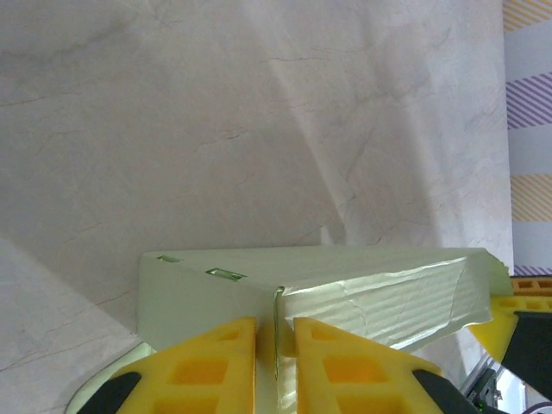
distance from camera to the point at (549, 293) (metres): 0.210
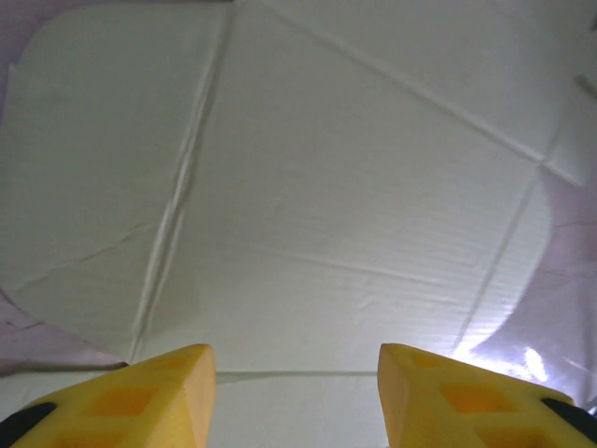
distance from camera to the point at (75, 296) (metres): 0.093
